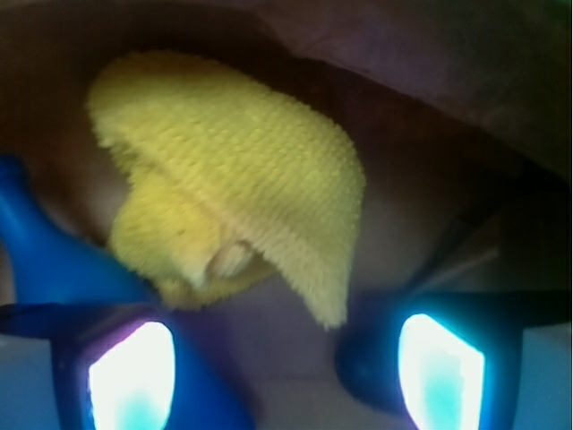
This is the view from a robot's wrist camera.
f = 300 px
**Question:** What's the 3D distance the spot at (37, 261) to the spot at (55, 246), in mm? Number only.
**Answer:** 5

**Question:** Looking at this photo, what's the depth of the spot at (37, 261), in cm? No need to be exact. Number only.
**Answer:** 7

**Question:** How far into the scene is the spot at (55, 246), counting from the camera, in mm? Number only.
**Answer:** 69

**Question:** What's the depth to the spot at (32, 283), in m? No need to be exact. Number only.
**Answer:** 0.07

